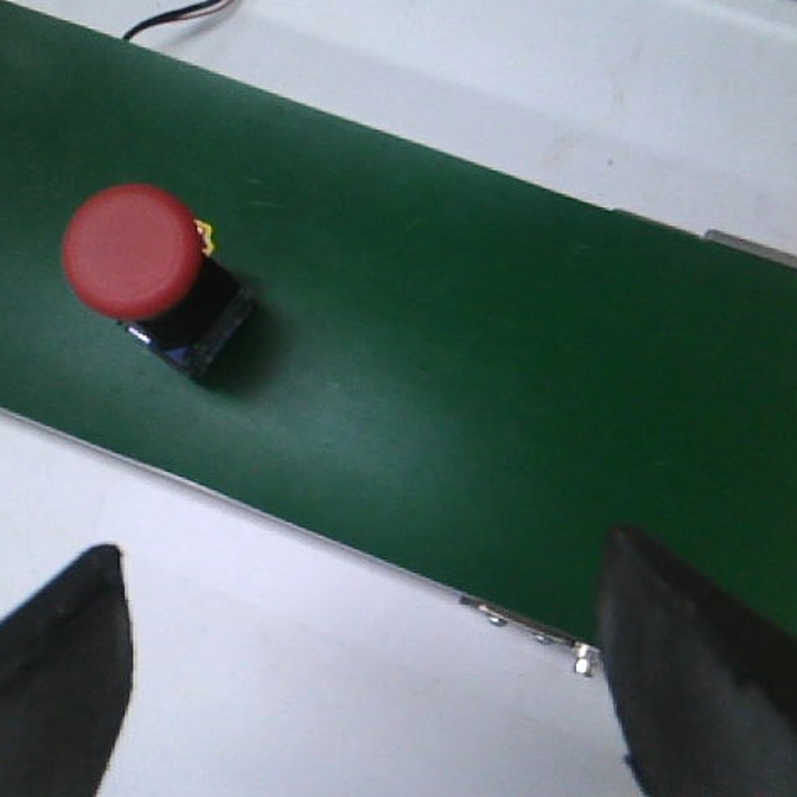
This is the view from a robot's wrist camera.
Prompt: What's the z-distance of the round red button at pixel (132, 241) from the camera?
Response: Roughly 22.6 cm

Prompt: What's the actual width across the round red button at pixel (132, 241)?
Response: Roughly 3.7 cm

